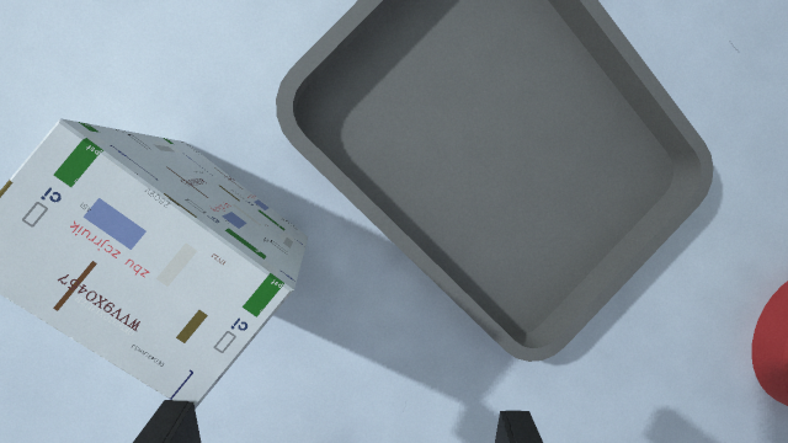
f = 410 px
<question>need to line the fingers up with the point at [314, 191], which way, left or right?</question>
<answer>left</answer>
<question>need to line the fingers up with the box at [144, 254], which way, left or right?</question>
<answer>left</answer>
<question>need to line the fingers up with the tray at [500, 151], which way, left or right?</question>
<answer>right</answer>
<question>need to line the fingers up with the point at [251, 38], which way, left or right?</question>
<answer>left</answer>
